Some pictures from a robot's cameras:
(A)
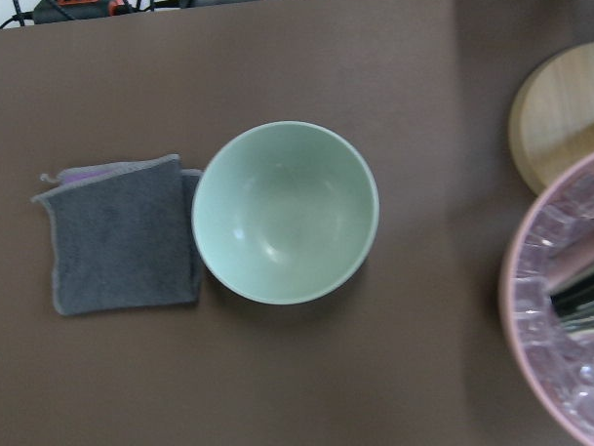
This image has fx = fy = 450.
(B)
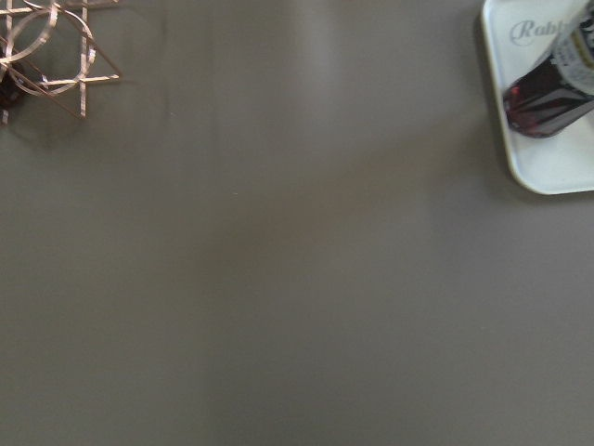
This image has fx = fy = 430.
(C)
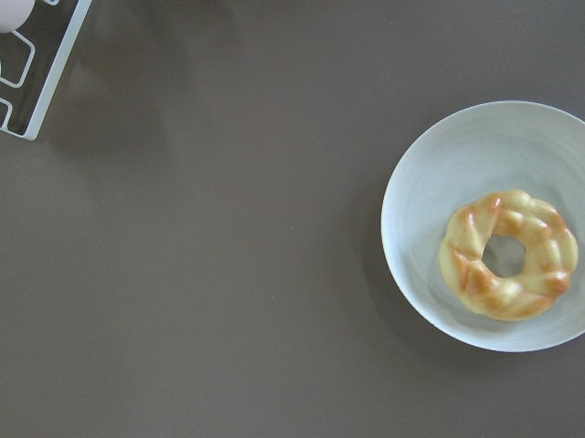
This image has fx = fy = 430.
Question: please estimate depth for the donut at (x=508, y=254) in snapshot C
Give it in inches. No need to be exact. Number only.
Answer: 13

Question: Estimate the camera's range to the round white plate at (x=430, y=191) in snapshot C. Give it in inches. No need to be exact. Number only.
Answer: 14

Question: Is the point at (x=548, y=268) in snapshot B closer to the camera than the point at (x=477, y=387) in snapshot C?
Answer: No.

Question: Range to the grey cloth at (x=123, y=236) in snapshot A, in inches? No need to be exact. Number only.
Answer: 15

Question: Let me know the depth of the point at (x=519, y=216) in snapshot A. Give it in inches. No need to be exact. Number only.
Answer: 14

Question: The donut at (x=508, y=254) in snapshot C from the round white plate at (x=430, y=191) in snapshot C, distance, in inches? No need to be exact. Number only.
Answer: 3

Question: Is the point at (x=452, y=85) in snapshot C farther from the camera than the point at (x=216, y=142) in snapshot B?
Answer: No.

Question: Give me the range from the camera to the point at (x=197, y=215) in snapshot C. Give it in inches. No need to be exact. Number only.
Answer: 15

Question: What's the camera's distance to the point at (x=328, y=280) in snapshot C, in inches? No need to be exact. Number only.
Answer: 14

